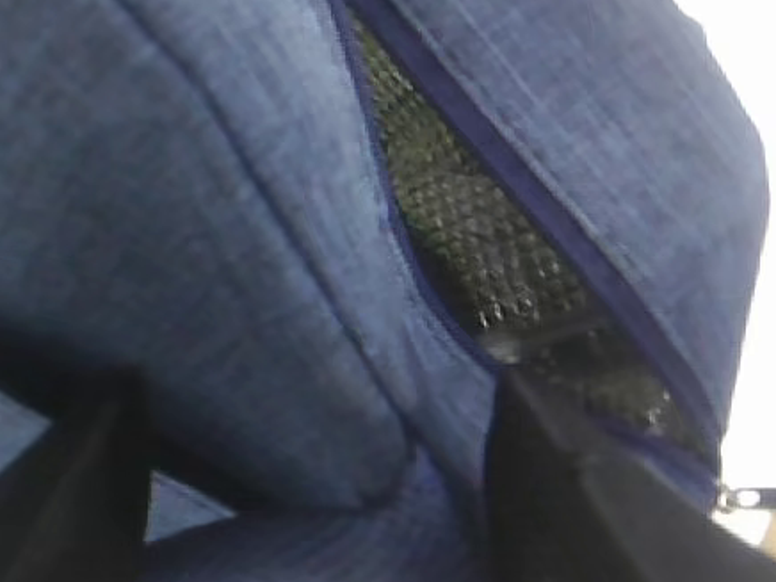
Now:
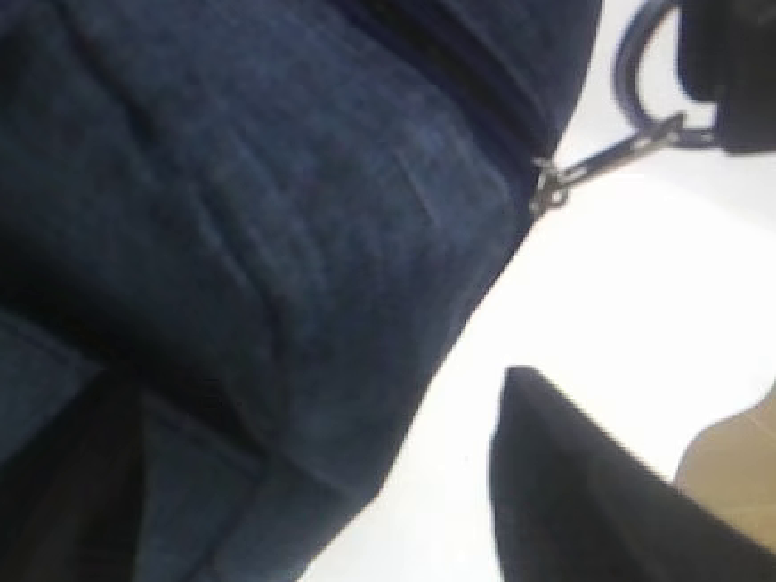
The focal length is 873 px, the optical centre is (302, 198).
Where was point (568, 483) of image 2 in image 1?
on the gripper
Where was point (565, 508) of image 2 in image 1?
on the gripper
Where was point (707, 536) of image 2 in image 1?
on the gripper
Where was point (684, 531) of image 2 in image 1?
on the gripper
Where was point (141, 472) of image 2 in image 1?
on the gripper
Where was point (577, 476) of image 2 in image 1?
on the gripper
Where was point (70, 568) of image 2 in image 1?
on the gripper
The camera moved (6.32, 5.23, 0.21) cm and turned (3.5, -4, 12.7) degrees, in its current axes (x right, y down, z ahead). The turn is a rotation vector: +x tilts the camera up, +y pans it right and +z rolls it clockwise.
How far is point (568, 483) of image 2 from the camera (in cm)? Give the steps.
In image 1: it moves with the camera, so can't triangulate
Depth by eye: about 8.9 cm
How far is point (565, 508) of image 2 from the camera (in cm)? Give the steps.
In image 1: it moves with the camera, so can't triangulate
Depth by eye: about 9.0 cm
